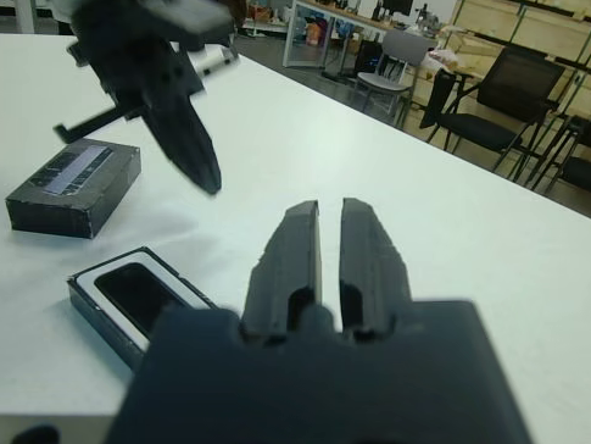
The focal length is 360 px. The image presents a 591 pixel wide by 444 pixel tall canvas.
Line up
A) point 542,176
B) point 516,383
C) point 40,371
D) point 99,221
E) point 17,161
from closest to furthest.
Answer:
1. point 40,371
2. point 516,383
3. point 99,221
4. point 17,161
5. point 542,176

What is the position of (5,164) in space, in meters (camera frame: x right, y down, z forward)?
(-0.252, -0.050, 0.335)

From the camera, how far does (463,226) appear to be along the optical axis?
0.411 metres

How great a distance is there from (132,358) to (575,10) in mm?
3378

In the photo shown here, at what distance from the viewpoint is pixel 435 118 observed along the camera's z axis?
2.433 metres

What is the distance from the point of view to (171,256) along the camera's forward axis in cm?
28.0

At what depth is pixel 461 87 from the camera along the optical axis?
250.3 cm

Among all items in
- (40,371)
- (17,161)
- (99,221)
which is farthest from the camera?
(17,161)

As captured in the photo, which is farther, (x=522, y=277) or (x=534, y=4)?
(x=534, y=4)

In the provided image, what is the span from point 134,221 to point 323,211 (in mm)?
174

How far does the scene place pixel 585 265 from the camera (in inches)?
15.55

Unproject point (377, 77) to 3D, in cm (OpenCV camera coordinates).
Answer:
(66.3, -117.4, 289.1)

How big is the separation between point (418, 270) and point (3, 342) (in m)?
0.296

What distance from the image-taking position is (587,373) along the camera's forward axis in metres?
0.259

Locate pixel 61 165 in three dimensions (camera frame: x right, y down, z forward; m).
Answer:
(-0.181, -0.044, 0.298)

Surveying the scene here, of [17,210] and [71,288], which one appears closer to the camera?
[71,288]

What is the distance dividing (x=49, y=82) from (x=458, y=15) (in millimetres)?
3441

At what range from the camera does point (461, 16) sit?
2993mm

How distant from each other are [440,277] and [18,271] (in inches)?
12.55

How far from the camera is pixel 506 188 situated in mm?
537

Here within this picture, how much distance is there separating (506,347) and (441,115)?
8.041ft

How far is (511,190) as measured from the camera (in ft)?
1.757

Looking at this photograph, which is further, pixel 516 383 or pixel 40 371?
pixel 516 383
